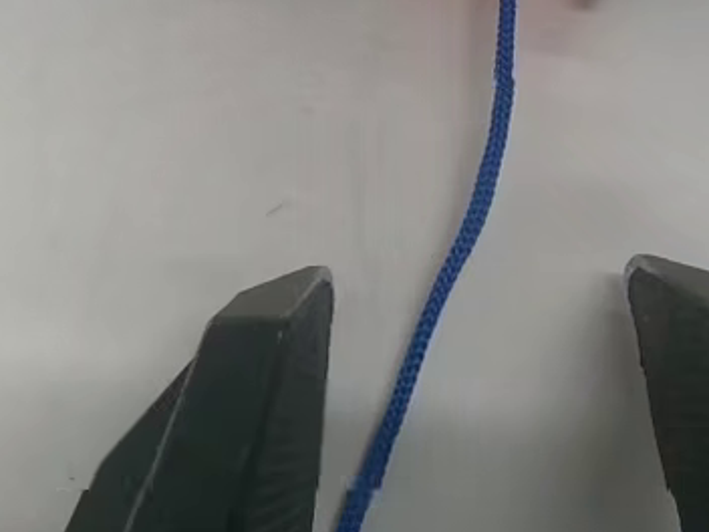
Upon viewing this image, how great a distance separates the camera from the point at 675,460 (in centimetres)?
8.0

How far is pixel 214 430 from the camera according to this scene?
6.7 centimetres

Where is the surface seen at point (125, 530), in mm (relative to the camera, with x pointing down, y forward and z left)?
(20, 62, 17)

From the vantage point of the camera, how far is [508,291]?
10.4cm

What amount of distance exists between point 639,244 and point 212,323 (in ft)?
0.197

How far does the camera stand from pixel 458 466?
96 millimetres

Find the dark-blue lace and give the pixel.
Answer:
(462,240)

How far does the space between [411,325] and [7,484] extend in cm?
5.2

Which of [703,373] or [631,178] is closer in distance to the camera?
[703,373]

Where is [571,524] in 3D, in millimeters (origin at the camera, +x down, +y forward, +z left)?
(30, 93, -26)

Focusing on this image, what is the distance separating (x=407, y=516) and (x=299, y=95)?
61 mm

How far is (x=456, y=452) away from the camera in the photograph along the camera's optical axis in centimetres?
9.7

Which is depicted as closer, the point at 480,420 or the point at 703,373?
the point at 703,373

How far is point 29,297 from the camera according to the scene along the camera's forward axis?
0.108 m

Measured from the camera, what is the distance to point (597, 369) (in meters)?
0.099

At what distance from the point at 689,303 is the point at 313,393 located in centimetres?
3.9

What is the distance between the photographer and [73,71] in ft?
0.398
